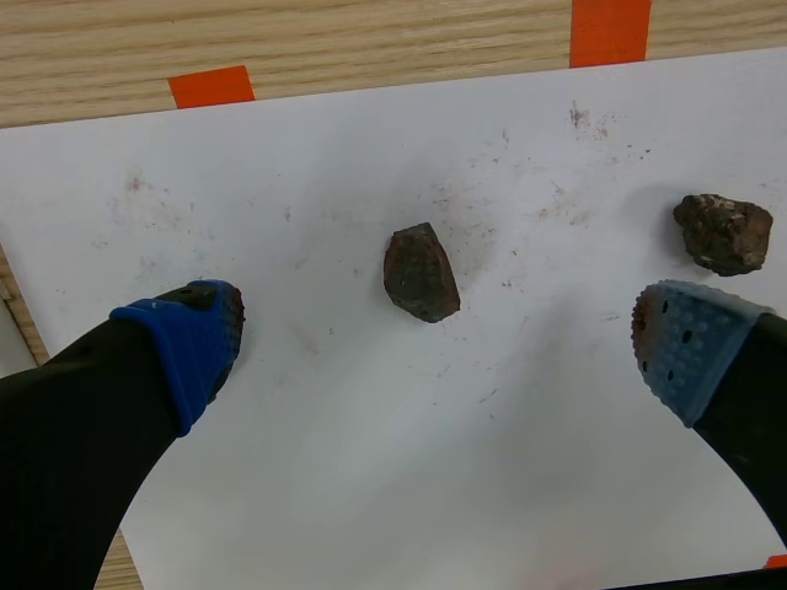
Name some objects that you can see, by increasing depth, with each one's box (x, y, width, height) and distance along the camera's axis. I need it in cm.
1. orange tape piece: [569, 0, 82, 68], 12.4 cm
2. orange tape piece: [168, 65, 87, 43], 12.4 cm
3. dark brown rock: [384, 222, 76, 101], 12.6 cm
4. dark brown rock: [674, 194, 99, 83], 12.7 cm
5. white paper sheet: [0, 304, 36, 72], 14.3 cm
6. white paper sheet: [0, 49, 787, 541], 17.5 cm

